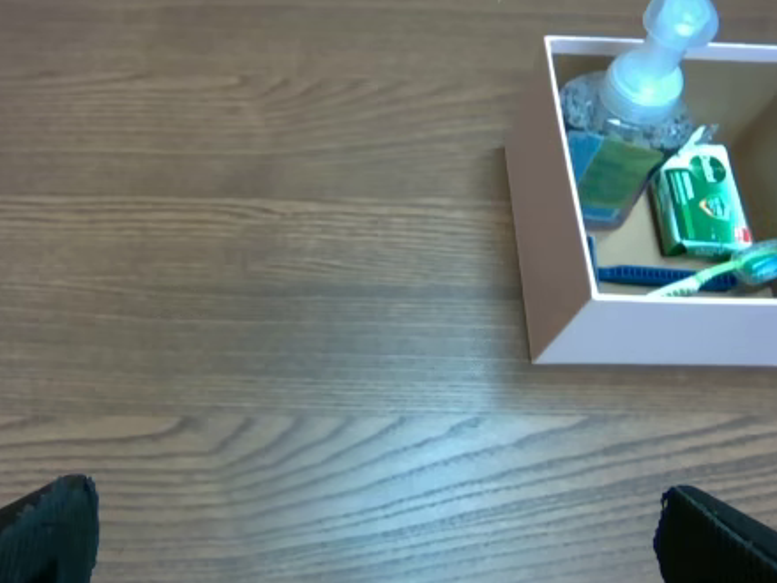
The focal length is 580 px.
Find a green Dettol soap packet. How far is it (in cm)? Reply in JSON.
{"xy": [698, 205], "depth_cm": 40.3}
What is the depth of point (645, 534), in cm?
33.5
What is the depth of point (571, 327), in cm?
31.8
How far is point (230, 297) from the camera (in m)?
0.39
